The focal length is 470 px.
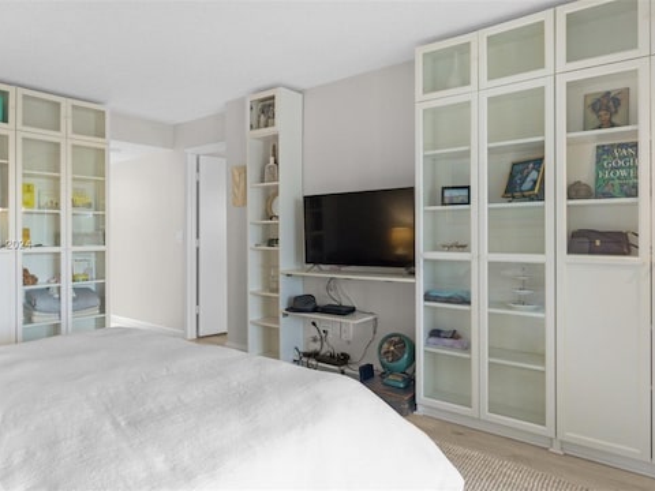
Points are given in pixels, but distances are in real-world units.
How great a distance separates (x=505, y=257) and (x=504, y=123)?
2.62 ft

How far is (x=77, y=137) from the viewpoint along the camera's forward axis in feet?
13.1

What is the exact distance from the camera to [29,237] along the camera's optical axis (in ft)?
12.4

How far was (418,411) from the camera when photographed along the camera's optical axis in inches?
125

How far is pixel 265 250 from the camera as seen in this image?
4223 mm

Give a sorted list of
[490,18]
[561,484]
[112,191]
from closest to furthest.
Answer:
[561,484]
[490,18]
[112,191]

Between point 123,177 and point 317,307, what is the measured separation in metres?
3.57

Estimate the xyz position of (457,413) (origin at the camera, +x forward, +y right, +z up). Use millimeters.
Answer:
(3006, 809, -1056)

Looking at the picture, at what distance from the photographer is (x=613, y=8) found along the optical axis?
8.39 feet

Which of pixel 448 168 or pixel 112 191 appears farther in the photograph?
pixel 112 191

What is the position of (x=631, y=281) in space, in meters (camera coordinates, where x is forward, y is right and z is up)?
(2.46, 1.51, -0.18)

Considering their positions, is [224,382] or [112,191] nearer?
[224,382]

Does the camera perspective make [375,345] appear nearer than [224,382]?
No

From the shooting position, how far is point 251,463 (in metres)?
1.13

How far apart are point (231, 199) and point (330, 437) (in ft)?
10.9

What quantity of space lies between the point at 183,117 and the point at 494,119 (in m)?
3.26

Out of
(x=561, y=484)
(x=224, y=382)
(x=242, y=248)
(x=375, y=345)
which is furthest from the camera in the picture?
(x=242, y=248)

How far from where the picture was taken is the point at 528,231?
111 inches

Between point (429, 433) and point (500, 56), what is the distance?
2293 mm

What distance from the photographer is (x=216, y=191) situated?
17.6ft

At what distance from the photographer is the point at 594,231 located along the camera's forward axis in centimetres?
262

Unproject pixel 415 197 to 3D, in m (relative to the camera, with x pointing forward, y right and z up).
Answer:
(3.15, 0.57, 0.32)

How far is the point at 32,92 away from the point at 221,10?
7.12ft
